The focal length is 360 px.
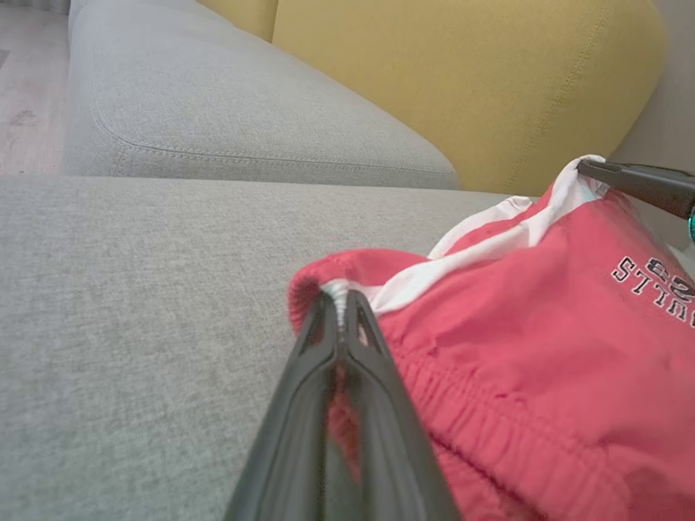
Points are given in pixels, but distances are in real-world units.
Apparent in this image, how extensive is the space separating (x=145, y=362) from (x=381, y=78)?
2.881ft

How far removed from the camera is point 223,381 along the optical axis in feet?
0.345

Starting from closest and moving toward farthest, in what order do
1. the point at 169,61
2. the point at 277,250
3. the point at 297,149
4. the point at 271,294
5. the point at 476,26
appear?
the point at 271,294, the point at 277,250, the point at 297,149, the point at 169,61, the point at 476,26

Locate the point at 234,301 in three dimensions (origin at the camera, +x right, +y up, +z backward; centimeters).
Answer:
(-4.4, -1.6, -13.5)

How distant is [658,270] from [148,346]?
290 mm

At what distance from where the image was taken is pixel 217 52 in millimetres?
629

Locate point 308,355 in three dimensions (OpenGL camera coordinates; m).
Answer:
(-0.009, -0.021, -0.078)

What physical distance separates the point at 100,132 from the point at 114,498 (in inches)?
15.52

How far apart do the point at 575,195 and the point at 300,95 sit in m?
0.427

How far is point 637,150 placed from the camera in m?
0.717

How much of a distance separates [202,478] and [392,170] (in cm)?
47.7

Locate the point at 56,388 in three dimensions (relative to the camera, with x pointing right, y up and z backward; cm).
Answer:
(-7.9, -3.4, -9.0)

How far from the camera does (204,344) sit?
115mm

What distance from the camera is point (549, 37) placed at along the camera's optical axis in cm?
54.7

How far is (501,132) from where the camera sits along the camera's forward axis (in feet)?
2.027

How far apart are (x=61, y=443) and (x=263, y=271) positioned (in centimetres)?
9.2

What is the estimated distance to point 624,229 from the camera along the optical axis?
24.7 cm

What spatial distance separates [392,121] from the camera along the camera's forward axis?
0.682m

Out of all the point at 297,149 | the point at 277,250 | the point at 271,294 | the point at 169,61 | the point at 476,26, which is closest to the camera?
the point at 271,294

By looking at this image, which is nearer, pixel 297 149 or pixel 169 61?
pixel 297 149

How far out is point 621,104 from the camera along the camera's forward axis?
2.017 ft

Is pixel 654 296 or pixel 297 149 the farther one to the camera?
pixel 297 149

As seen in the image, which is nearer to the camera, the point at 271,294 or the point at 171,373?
the point at 171,373
